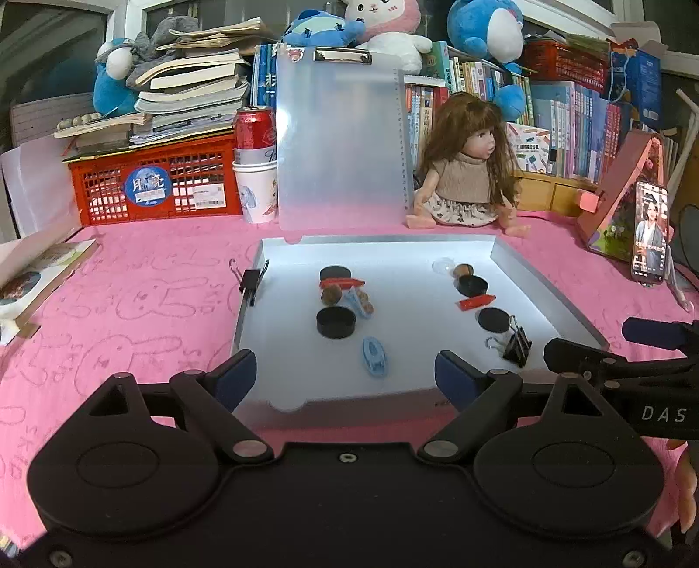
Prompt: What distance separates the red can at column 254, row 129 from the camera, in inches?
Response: Roughly 17.0 in.

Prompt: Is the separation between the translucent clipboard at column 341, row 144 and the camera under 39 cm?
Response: no

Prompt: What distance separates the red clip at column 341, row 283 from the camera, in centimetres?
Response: The red clip at column 341, row 283 sits about 33.5 cm away.

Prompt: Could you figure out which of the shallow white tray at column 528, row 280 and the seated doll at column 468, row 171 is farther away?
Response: The seated doll.

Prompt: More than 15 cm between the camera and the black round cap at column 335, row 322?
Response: yes

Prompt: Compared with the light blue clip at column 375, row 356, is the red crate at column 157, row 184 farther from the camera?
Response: yes

